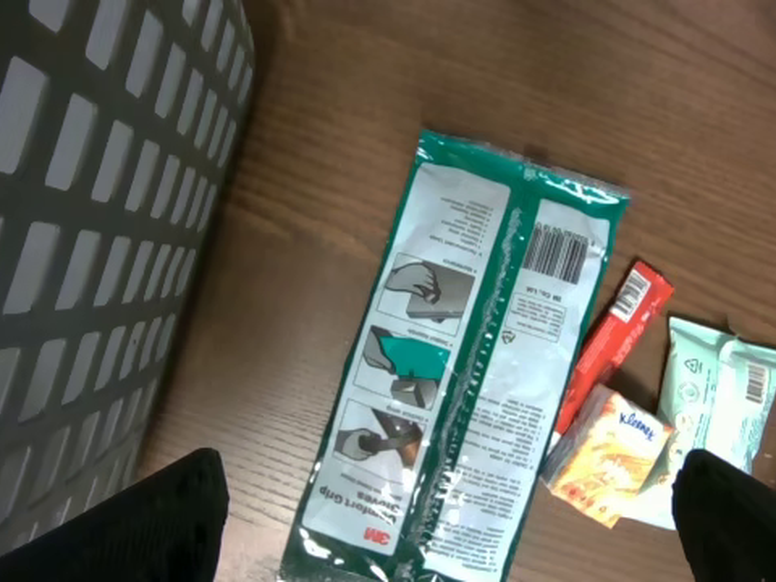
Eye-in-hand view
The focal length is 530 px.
### Tell me if the tool tip is pointed at the green packet seen at <500, 243> with no more than 2.4 cm of miss.
nope

### Along the line the hand is pointing, how far ahead of the fingertips does the green packet seen at <500, 243> lie? Measure in cm. A rough figure will do.
about 24 cm

